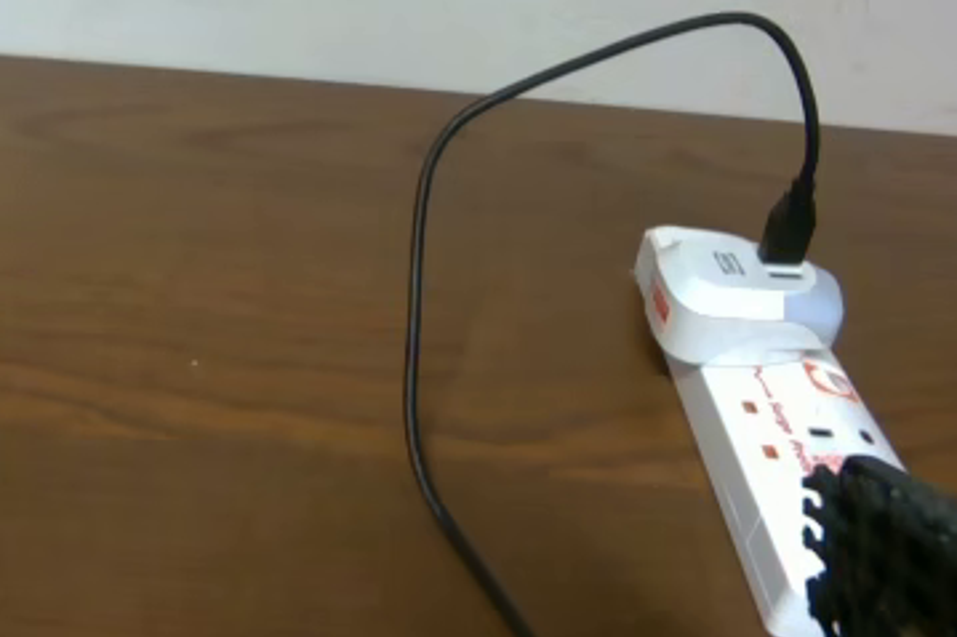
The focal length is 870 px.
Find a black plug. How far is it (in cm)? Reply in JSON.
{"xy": [790, 225], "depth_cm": 33.8}
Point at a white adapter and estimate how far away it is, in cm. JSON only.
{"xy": [742, 315], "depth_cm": 32.3}
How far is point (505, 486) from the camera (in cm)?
30.8
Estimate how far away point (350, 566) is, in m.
0.28
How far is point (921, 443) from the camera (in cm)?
34.3
